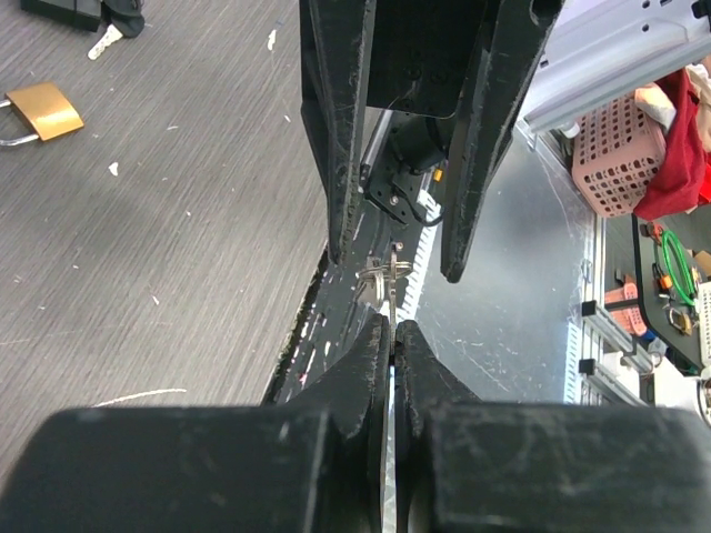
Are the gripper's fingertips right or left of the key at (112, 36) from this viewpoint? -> right
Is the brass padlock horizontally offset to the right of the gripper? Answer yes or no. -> no
